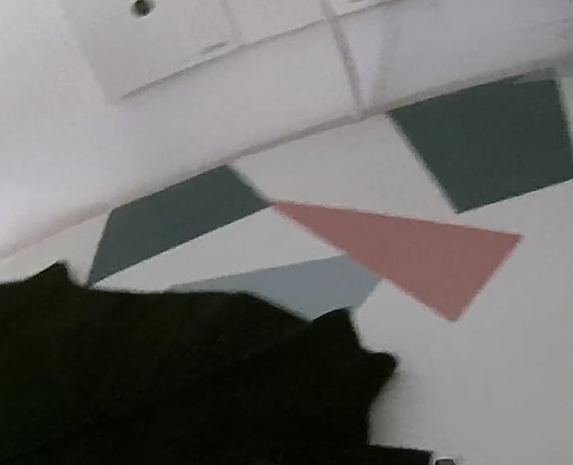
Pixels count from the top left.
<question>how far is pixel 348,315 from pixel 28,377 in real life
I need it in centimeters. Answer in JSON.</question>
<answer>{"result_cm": 14.9}</answer>
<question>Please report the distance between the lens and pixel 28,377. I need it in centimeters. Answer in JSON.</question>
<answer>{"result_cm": 25.7}</answer>
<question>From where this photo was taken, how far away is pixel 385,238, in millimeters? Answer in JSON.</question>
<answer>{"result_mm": 264}</answer>
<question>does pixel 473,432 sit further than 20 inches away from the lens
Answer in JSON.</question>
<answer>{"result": false}</answer>
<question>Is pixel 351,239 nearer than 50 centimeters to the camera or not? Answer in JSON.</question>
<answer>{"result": true}</answer>
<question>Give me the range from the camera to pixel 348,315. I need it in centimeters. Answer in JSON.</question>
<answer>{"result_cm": 22.6}</answer>
